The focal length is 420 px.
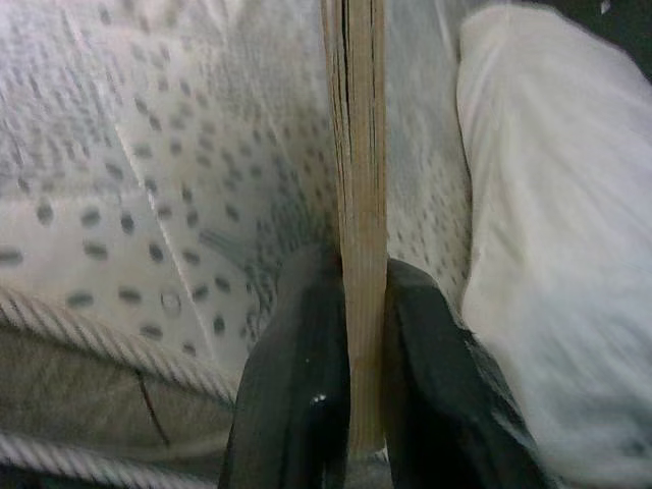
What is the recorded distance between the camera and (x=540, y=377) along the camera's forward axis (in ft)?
0.871

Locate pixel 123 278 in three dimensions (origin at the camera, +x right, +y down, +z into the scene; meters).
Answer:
(-0.081, 0.013, 0.161)

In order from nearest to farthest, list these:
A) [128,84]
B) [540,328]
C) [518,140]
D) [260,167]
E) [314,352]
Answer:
[314,352]
[128,84]
[260,167]
[540,328]
[518,140]

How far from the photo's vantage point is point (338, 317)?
0.235ft

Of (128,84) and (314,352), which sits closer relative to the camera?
(314,352)

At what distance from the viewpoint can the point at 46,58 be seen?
17.8 cm

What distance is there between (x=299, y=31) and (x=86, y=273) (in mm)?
256

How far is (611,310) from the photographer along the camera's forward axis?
0.256m

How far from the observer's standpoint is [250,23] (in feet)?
0.939

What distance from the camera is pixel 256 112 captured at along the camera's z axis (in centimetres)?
25.1

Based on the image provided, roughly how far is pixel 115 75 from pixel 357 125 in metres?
0.174

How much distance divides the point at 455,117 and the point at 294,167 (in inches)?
11.77

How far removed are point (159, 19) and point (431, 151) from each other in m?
0.259

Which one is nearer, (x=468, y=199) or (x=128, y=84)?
(x=128, y=84)

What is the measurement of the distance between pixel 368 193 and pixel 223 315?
0.406 ft

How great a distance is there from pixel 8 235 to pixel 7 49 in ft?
0.276

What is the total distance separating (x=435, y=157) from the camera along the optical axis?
1.314 feet

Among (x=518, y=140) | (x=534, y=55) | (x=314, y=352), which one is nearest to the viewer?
(x=314, y=352)

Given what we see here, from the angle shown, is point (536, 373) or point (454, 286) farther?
point (454, 286)

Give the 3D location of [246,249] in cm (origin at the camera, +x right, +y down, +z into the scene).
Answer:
(-4.2, 0.2, 20.4)

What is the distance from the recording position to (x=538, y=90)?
0.412 m

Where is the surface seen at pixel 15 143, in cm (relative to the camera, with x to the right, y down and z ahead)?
(-12.0, -3.9, 15.7)

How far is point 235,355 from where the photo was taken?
17.7cm
